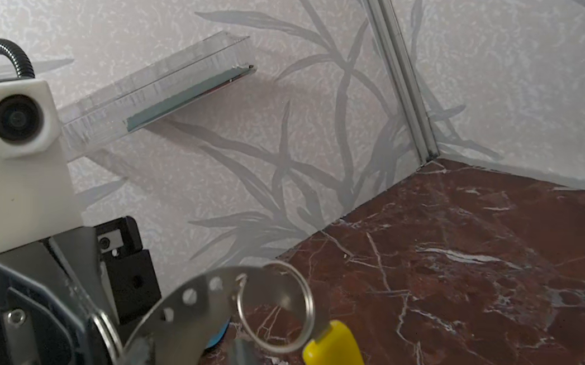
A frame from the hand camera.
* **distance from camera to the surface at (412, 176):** 82.6 centimetres
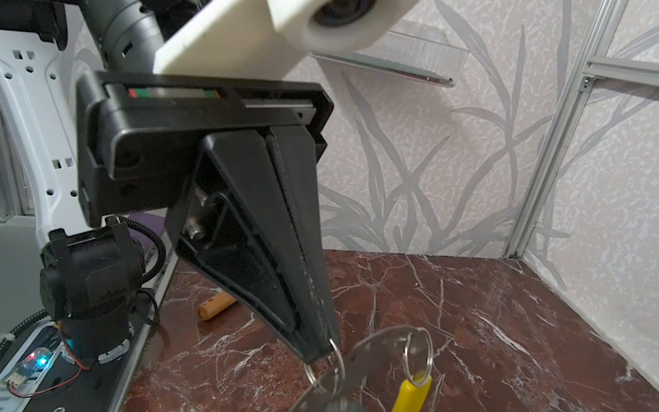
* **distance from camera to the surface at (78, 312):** 35.3 centimetres
